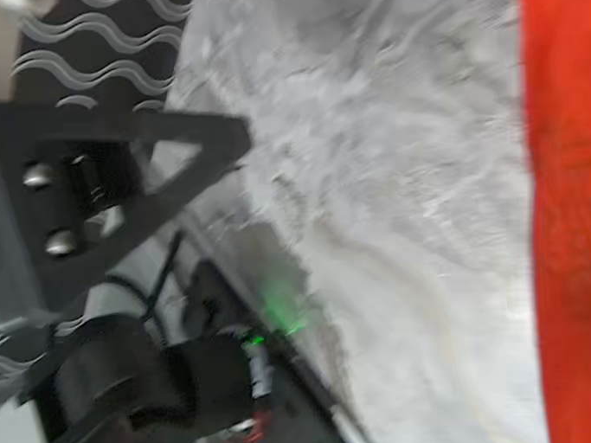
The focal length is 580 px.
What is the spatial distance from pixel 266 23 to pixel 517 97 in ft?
0.78

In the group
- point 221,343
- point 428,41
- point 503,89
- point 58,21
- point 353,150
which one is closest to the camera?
point 503,89

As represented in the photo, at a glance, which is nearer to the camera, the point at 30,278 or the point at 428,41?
the point at 30,278

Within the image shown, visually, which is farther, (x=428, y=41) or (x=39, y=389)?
(x=39, y=389)

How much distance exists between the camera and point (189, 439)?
16.36 inches

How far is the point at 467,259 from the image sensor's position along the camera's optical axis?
32.7 centimetres

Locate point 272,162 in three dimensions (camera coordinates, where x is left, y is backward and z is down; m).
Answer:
(0.017, -0.463, -0.046)

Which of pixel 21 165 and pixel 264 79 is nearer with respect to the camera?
pixel 21 165

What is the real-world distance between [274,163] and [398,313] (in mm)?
154

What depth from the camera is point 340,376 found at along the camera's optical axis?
414mm

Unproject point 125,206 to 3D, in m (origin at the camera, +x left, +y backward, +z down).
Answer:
(0.057, -0.209, -0.007)

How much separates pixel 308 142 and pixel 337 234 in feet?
0.22

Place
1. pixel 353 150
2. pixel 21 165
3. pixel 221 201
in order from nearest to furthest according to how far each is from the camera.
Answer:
pixel 21 165 → pixel 353 150 → pixel 221 201

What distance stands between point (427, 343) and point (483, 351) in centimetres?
3.9

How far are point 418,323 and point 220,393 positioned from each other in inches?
6.08

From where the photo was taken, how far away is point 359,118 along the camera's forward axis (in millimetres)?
386

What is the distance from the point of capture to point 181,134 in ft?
0.67

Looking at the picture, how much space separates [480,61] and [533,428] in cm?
18.3

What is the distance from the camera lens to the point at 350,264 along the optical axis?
1.313ft

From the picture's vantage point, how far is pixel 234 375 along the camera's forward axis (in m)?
0.44

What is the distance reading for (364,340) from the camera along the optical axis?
1.292 ft

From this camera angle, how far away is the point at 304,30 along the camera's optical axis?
1.394ft

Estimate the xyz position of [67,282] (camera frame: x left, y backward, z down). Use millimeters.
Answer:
(70, -197, 16)
